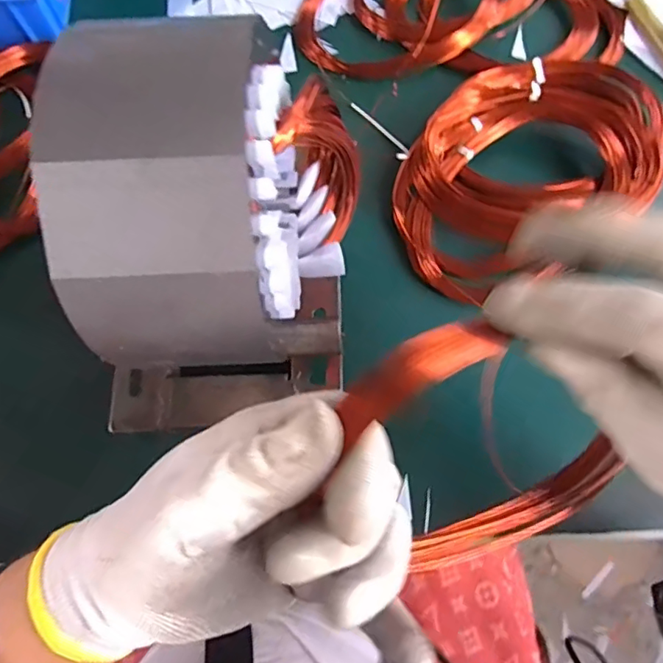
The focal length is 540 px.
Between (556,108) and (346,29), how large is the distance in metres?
0.183

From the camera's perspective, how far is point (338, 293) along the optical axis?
0.327 meters

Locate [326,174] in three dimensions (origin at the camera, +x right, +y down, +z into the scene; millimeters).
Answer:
(-2, -89, 295)

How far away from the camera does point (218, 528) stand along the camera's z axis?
0.173 meters

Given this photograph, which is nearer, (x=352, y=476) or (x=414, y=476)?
(x=352, y=476)

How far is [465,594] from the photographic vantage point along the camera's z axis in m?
0.460

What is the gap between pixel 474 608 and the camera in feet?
1.499

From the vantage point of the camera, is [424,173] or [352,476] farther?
[424,173]

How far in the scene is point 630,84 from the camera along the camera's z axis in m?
0.362

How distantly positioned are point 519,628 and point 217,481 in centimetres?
38.9

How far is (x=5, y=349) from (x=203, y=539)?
25.9 centimetres

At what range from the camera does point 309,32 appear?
418mm

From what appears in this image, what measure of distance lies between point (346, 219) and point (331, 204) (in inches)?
0.49

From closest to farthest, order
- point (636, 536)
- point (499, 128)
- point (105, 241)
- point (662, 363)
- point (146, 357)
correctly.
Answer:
point (662, 363) → point (105, 241) → point (146, 357) → point (636, 536) → point (499, 128)

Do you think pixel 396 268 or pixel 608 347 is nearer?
pixel 608 347

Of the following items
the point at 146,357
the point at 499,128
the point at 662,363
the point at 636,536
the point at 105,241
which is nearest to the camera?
the point at 662,363

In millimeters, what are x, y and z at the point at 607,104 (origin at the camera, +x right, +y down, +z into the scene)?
(196, -161, 359)

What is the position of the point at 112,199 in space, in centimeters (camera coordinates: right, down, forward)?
(-7.2, -4.5, 18.0)

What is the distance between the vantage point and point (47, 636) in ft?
0.729

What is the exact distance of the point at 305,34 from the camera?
0.419m

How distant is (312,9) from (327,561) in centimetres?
41.2

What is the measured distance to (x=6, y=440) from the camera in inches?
13.77
